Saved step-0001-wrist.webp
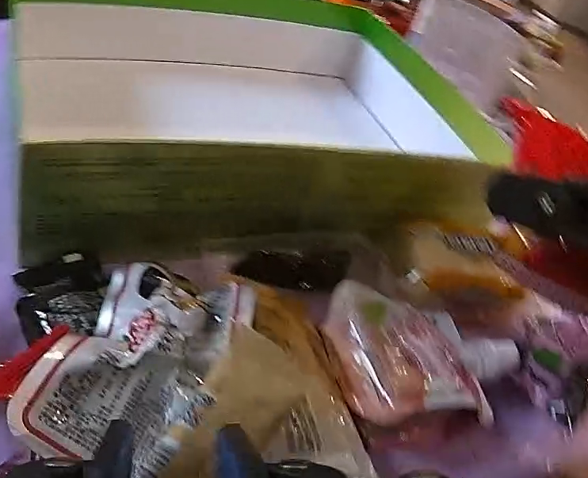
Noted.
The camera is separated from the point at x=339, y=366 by 9.6 inches.
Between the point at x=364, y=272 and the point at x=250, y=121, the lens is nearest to the point at x=364, y=272.
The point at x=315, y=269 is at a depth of 11.6 inches.
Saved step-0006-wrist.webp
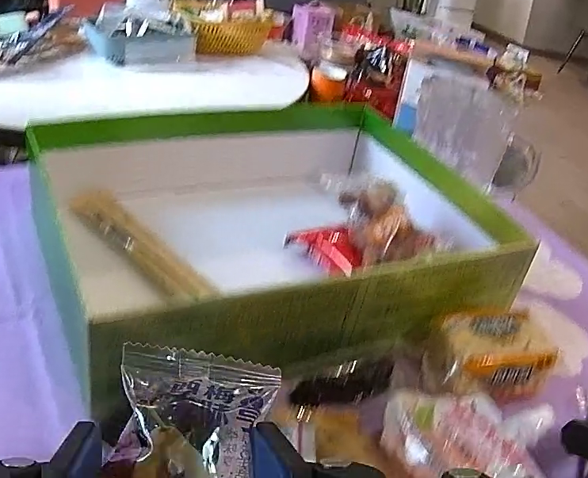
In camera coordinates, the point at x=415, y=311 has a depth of 12.8 inches.
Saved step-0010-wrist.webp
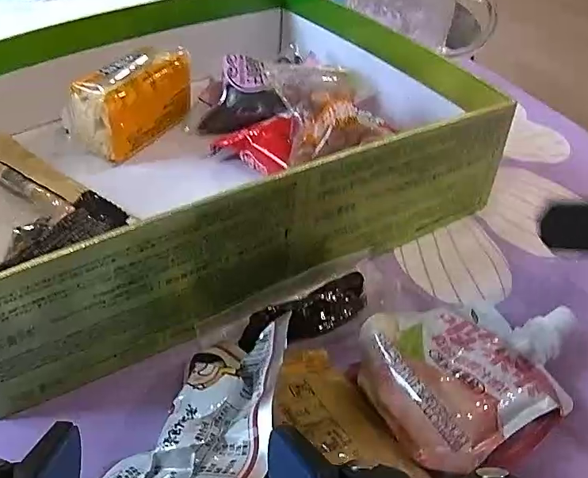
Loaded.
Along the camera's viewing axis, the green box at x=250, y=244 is 8.8 inches out.
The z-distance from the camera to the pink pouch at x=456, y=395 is 7.8 inches.
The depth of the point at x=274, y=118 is 12.9 inches.
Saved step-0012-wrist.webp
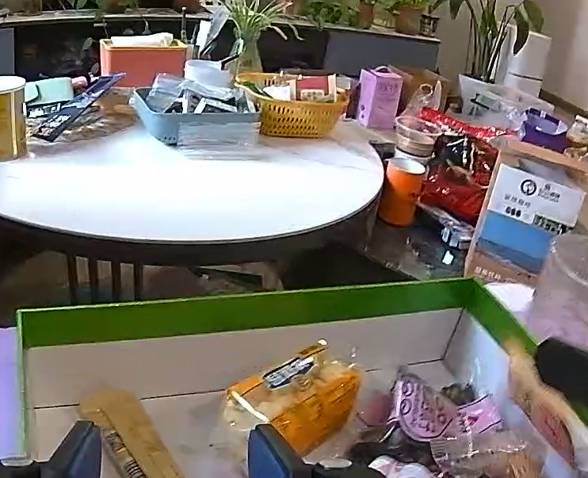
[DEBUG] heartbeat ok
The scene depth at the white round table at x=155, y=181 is 31.7 inches.
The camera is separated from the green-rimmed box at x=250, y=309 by 12.3 inches.
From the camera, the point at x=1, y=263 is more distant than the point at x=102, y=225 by 22.0 inches.
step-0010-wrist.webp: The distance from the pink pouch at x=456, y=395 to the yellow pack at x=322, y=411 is 1.9 inches.
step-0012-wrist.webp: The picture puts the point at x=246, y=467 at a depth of 11.0 inches.
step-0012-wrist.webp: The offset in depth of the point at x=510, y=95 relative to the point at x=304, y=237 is 81.7 inches.
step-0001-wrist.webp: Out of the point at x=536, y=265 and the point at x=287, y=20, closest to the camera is the point at x=536, y=265.
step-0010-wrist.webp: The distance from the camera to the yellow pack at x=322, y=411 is 7.9 inches.
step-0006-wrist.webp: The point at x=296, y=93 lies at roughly 40.1 inches from the camera.
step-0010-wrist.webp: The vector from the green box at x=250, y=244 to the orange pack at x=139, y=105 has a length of 5.5 inches.
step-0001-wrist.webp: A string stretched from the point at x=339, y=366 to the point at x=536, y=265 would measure 3.6 inches.
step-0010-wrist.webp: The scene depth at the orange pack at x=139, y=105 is 12.5 inches.
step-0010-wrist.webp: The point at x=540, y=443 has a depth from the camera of 8.4 inches.
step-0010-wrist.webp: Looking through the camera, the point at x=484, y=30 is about 15.8 inches away.
